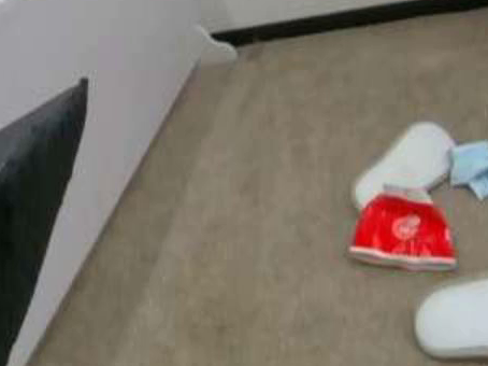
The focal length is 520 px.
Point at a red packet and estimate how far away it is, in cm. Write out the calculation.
Position in the image: (401, 233)
Edges: (358, 223), (451, 239)
Apparent size = sqrt((451 - 358)^2 + (239 - 223)^2) = 94 px
Real size: about 14.9 cm
Depth = focal length * real size / apparent size = 520 * 14.9 / 94 = 82.4 cm
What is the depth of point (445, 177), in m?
1.001
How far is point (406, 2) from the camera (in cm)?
173.6
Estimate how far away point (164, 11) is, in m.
1.521
